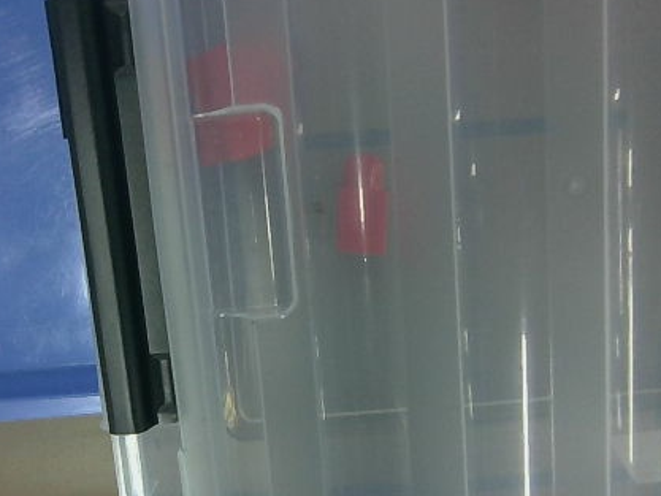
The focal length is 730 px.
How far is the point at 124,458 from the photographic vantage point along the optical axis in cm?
29.6

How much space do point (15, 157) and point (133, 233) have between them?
0.20 m

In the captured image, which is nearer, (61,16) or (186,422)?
(61,16)

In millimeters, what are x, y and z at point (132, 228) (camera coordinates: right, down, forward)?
(-78, -8, 285)

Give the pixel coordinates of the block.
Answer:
[362,206]

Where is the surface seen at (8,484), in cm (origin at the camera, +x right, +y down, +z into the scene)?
(-21.7, 15.9, 47.2)

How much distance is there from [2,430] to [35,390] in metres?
0.05

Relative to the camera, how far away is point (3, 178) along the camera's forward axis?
0.44 m

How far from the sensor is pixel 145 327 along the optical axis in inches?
11.43

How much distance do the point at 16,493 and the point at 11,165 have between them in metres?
0.22

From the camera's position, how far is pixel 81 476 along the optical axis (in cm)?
47.6

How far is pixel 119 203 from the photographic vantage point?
281 mm

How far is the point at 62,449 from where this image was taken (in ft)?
1.55

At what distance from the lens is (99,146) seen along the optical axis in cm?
27.7

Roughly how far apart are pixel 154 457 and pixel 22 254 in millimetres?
208

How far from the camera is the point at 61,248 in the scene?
1.483ft
